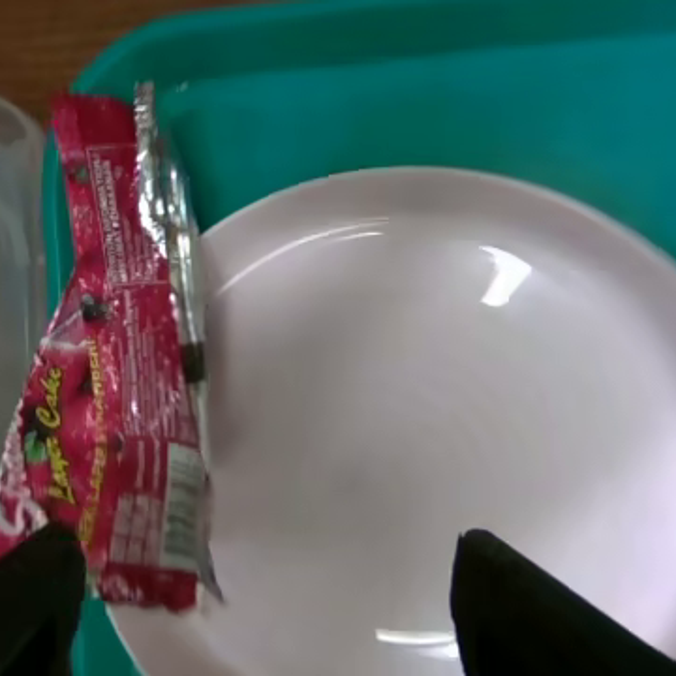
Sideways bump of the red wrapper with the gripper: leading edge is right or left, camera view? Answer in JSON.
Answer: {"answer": "left"}
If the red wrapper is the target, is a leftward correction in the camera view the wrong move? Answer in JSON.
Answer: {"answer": "no"}
